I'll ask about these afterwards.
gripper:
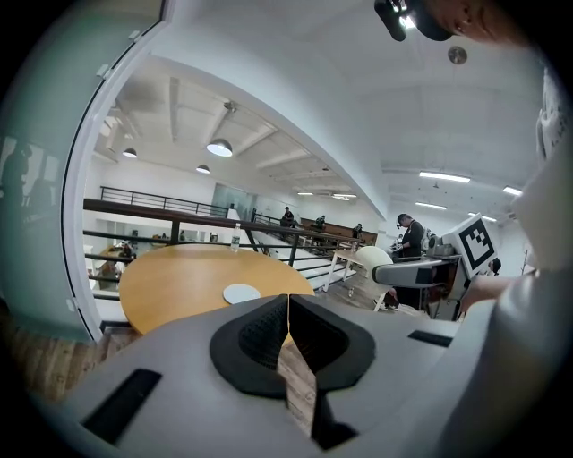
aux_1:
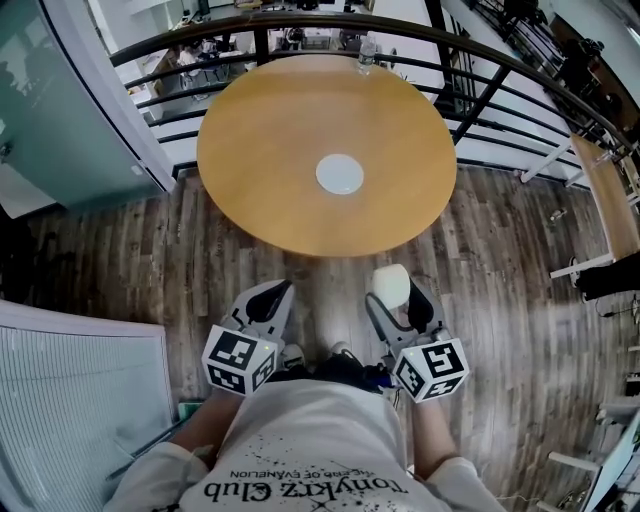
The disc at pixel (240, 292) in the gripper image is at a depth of 0.55 m.
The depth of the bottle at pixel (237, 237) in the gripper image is 1.09 m.
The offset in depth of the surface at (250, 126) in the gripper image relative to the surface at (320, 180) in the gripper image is -2.51 m.
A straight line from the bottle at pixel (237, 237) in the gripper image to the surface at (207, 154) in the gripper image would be 6.37 m long.
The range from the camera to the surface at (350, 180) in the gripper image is 2.69 m.
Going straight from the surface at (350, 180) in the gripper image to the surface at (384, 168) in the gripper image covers 2.77 m.
